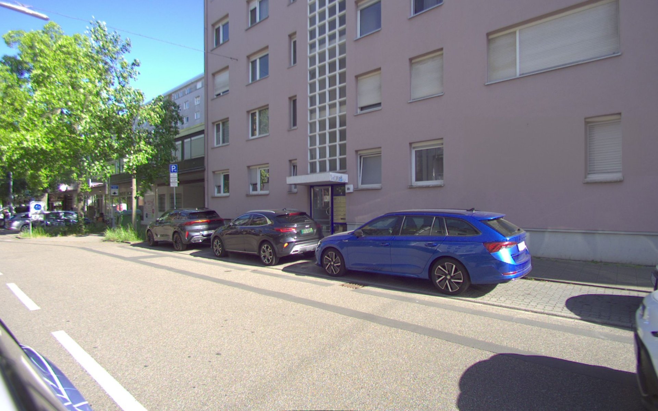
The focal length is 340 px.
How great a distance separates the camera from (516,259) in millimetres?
5507

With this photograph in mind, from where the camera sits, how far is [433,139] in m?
10.9

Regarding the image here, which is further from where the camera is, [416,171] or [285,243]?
[416,171]

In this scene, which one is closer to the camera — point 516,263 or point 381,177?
point 516,263

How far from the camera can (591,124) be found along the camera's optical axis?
328 inches

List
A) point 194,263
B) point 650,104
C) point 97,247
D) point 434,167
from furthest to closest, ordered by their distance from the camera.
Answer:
point 97,247 → point 434,167 → point 194,263 → point 650,104

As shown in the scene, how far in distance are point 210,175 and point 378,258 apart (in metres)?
15.1

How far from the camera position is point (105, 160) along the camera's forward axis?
1875 centimetres

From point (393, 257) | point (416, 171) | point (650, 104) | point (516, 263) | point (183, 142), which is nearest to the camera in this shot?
point (516, 263)

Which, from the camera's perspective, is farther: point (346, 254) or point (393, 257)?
point (346, 254)

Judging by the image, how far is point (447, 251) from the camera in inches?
234

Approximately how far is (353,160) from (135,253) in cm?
887

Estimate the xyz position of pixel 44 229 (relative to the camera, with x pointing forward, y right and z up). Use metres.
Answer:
(21.36, -17.47, -1.53)

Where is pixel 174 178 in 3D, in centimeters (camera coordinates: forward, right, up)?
(1808, -788, 133)

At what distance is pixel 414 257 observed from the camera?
252 inches

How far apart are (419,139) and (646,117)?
5336 mm

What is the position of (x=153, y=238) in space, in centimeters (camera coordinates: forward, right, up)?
(1471, -734, -141)

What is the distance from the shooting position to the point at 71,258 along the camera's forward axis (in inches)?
453

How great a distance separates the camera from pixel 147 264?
32.4 feet

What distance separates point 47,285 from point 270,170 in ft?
33.0

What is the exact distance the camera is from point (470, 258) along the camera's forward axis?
5738 millimetres

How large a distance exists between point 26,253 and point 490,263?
15801 millimetres

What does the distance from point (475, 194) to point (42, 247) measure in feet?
58.9
